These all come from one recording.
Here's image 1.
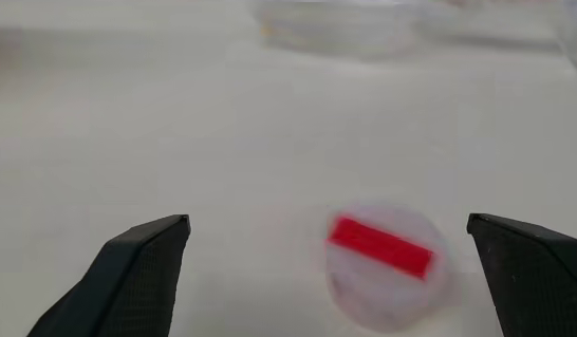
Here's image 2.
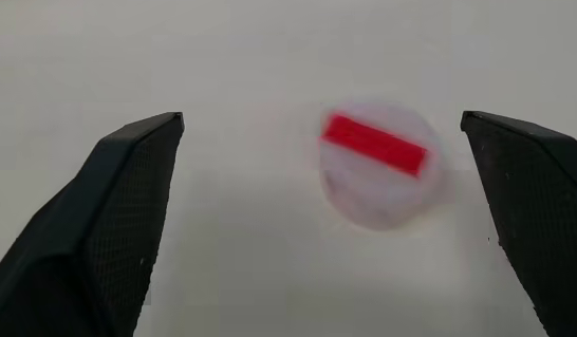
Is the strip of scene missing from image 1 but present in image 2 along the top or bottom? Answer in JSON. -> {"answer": "bottom"}
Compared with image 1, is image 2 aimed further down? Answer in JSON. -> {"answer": "yes"}
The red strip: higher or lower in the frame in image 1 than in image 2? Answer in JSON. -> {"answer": "lower"}
